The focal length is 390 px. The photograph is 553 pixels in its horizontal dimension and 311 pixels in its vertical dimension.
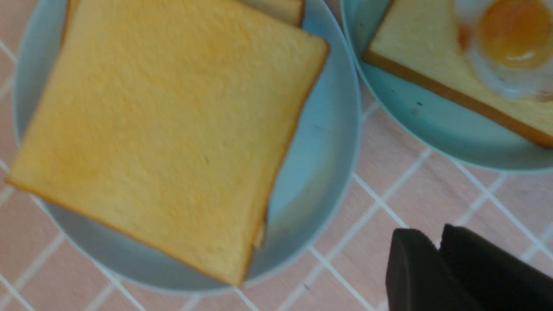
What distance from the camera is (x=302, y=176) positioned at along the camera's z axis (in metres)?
0.247

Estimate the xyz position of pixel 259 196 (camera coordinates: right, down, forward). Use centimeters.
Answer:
(-1.0, 1.8, 19.9)

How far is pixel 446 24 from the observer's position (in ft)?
0.728

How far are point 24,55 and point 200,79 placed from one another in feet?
0.351

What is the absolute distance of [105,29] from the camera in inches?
7.97

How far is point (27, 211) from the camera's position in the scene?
251 millimetres

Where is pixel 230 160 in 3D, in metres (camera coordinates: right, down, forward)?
(-0.025, 0.000, 0.199)

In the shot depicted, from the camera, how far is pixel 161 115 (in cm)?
19.9

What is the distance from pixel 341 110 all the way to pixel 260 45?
0.230 ft

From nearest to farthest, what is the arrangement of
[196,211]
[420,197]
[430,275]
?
1. [430,275]
2. [196,211]
3. [420,197]

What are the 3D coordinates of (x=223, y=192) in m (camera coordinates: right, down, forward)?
(-0.029, 0.017, 0.199)

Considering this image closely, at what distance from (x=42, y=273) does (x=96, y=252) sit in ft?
0.191

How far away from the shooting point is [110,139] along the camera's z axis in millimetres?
198

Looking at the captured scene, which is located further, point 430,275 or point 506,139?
point 506,139

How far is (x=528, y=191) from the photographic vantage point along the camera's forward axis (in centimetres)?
25.7

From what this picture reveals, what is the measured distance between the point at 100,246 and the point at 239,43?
0.140 m

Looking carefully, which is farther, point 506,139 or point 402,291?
point 506,139

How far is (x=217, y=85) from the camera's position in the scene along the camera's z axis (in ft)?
0.659

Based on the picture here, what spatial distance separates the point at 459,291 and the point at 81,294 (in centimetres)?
24.1

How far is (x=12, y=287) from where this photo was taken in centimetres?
24.9

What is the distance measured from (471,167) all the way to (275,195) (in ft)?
0.426

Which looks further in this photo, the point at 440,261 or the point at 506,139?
the point at 506,139

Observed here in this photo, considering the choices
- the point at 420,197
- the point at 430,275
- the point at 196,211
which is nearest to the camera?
the point at 430,275
